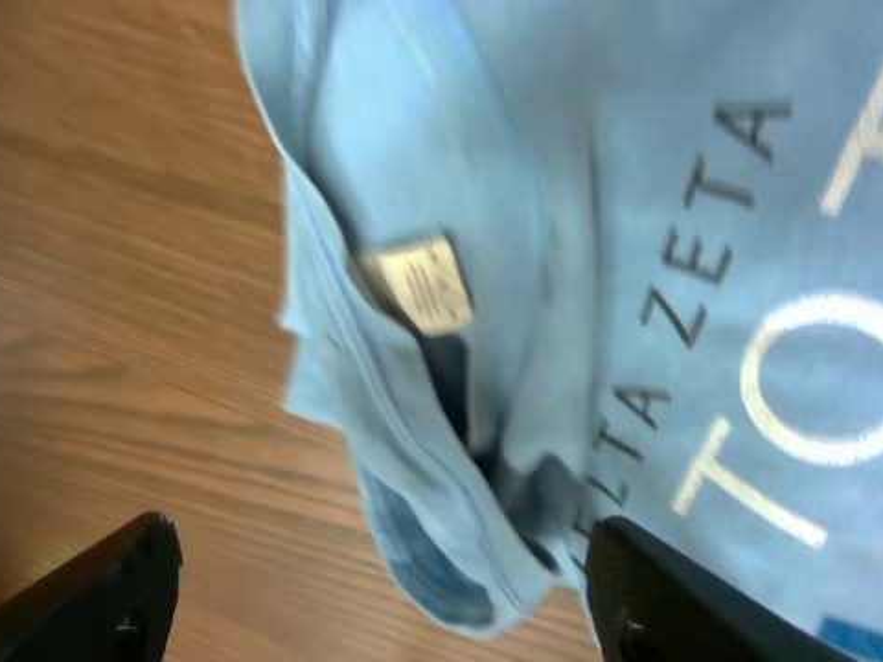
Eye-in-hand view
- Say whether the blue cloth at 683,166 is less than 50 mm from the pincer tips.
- Nope.
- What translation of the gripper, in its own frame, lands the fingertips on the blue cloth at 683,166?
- Right by 69 mm; up by 48 mm; forward by 68 mm.
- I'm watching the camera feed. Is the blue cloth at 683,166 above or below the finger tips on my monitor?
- Above.
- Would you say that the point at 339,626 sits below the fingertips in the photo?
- Yep.
